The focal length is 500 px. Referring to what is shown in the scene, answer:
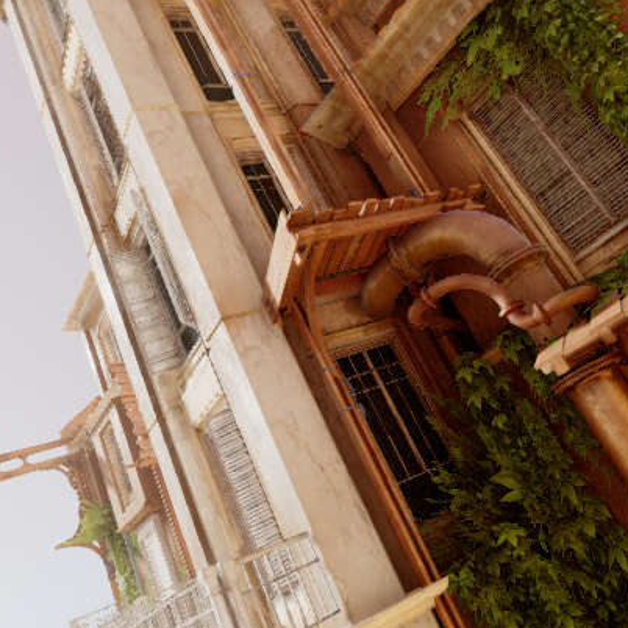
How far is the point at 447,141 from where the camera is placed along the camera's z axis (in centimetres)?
724

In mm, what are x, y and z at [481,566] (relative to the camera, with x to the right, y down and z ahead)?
(1841, 2768, 5067)

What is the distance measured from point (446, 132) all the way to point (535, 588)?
591cm

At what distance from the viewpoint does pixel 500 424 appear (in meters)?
5.65

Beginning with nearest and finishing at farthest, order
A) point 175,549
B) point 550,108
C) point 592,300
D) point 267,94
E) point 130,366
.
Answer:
point 592,300 < point 550,108 < point 130,366 < point 267,94 < point 175,549

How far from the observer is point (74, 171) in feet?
34.9

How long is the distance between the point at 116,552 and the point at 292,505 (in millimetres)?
15959

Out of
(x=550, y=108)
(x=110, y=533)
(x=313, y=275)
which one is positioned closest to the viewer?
(x=313, y=275)

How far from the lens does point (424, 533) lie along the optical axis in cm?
576

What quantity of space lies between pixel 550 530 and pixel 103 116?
1028 cm

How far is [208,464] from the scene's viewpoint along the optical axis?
24.6ft

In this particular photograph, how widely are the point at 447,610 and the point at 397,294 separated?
391 cm

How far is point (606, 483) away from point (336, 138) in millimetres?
6334

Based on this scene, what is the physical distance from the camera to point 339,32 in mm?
11297

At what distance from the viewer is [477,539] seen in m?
5.33

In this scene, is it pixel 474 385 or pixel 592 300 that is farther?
pixel 474 385

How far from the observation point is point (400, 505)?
5305mm

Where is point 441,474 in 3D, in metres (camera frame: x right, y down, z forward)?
(1.57, 1.98, 5.86)

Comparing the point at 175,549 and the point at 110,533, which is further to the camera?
the point at 110,533

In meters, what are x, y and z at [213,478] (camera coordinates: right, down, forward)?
(-1.53, 2.52, 7.37)

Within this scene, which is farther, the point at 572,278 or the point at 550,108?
the point at 550,108

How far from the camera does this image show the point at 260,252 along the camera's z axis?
24.0ft

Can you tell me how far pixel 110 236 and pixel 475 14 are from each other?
6.82 metres
